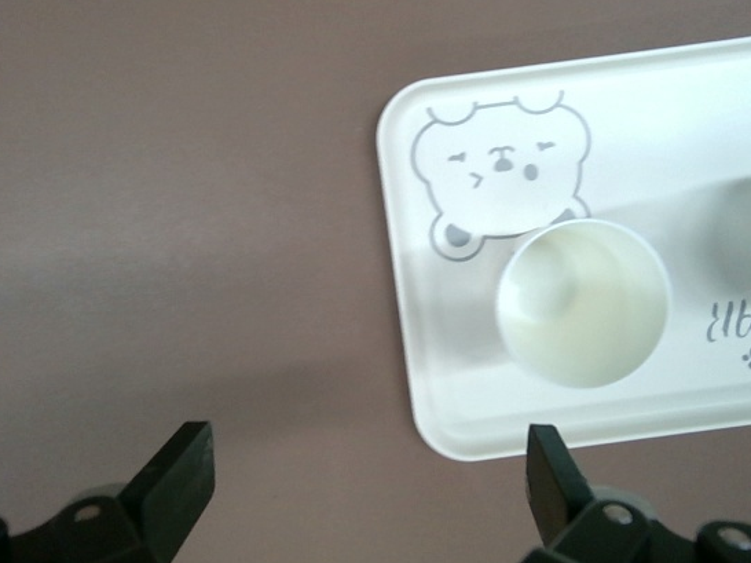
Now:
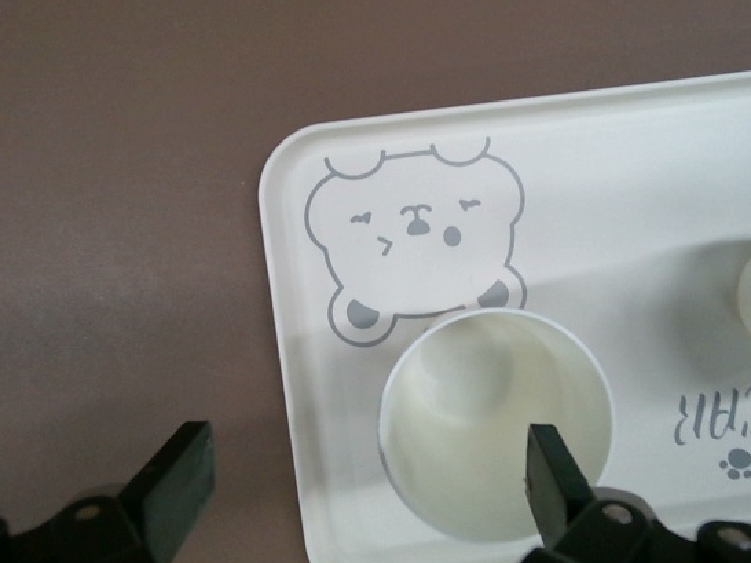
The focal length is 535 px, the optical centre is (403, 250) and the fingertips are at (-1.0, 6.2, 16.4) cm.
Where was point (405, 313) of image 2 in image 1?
[492, 234]
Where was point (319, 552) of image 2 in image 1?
[424, 419]
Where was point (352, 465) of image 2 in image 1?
[448, 355]
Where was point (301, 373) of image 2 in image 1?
[409, 283]
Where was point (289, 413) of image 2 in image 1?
[401, 312]
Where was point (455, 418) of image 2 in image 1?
[532, 318]
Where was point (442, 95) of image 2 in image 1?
[523, 55]
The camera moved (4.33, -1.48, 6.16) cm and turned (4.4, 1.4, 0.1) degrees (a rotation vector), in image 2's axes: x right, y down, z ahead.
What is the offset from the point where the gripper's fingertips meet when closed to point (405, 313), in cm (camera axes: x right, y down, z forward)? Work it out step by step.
In image 1: (492, 234)
Lens distortion: small
Without the rotation = (492, 234) rotated by (-4.4, -1.4, -0.1) degrees = (479, 275)
Disparity in x = 479 − 405 = 74 px
Pixels from centre = 479 − 403 = 76 px
Depth = (focal length × move right − pixels from centre × move ahead) ÷ disparity = (535 × 4.33 − 76 × 6.16) ÷ 74 = (2316.55 − 468.16) ÷ 74 = 1848.39 ÷ 74 = 25.0 cm
Right of the camera = (x − centre x) × depth ÷ focal length = (405 − 403) × 25.0 ÷ 535 = 0.1 cm
Down from the camera = (y − centre y) × depth ÷ focal length = (313 − 250) × 25.0 ÷ 535 = 2.9 cm
From the fingertips = (right, down, depth) − fingertips = (0.1, 2.9, 25.0) − (-1.0, 6.2, 16.4) = (1.1, -3.3, 8.6) cm
If I closed now, would that point be between the fingertips? no
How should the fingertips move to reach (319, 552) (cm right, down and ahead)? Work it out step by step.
In image 1: (424, 419)
Lens distortion: small
Without the rotation = (424, 419) rotated by (-4.4, -1.4, -0.1) degrees = (412, 465)
Disparity in x = 412 − 319 = 93 px
Pixels from centre = 412 − 403 = 9 px
Depth = (focal length × move right − pixels from centre × move ahead) ÷ disparity = (535 × 4.33 − 9 × 6.16) ÷ 93 = (2316.55 − 55.44) ÷ 93 = 2261.11 ÷ 93 = 24.3 cm
Right of the camera = (x − centre x) × depth ÷ focal length = (319 − 403) × 24.3 ÷ 535 = -3.8 cm
Down from the camera = (y − centre y) × depth ÷ focal length = (552 − 250) × 24.3 ÷ 535 = 13.7 cm
From the fingertips = (right, down, depth) − fingertips = (-3.8, 13.7, 24.3) − (-1.0, 6.2, 16.4) = (-2.8, 7.5, 7.9) cm
If I closed now, would that point be between the fingertips? no
